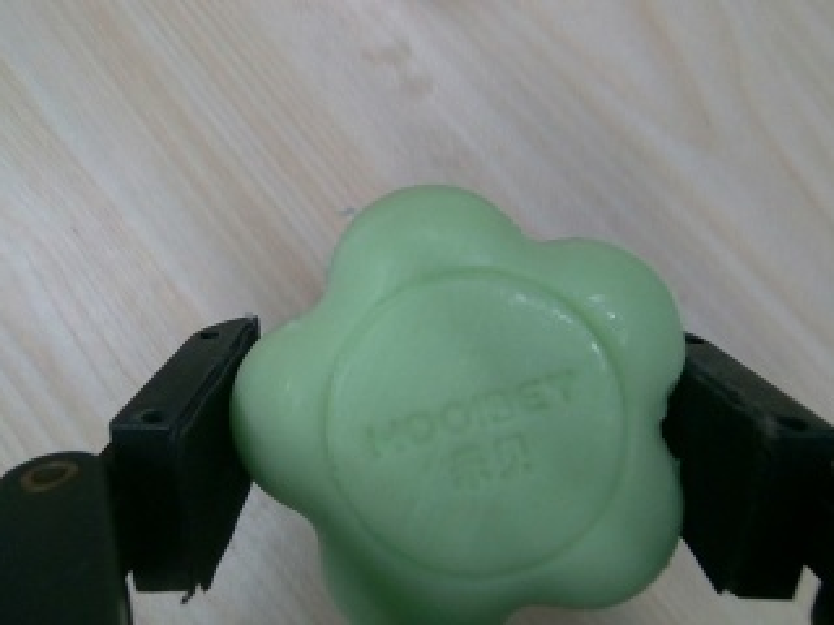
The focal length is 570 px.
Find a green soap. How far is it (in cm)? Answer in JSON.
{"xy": [449, 404], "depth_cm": 6.7}
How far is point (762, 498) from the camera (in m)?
0.065
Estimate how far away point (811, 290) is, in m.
0.148
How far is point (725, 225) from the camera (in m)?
0.148
